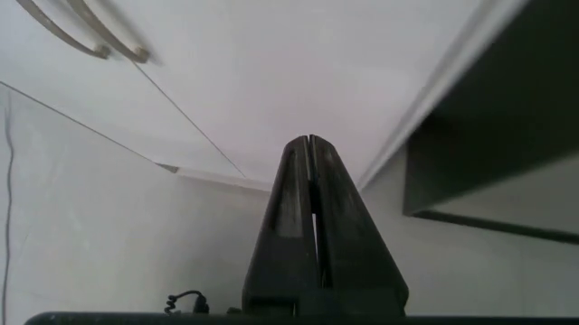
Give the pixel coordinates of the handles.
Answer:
(99, 32)

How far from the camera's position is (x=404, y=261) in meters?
0.896

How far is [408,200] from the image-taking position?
0.937 m
